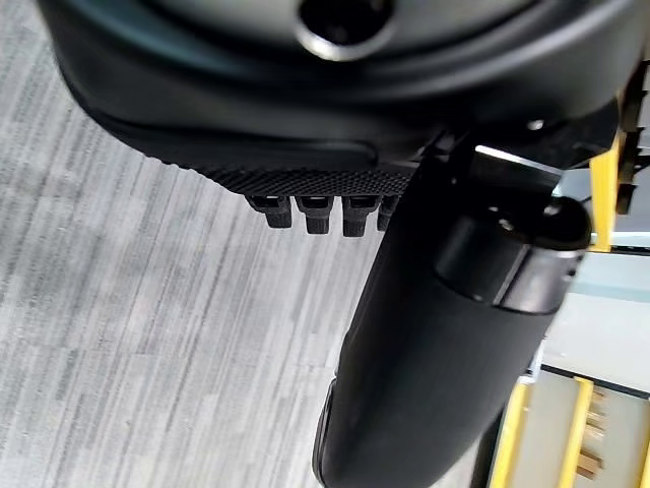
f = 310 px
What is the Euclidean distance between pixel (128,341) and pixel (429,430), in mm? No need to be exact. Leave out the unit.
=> 698
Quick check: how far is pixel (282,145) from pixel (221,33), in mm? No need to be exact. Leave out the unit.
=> 20
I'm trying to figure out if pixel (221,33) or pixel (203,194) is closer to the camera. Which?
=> pixel (221,33)
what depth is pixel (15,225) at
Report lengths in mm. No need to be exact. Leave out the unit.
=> 471
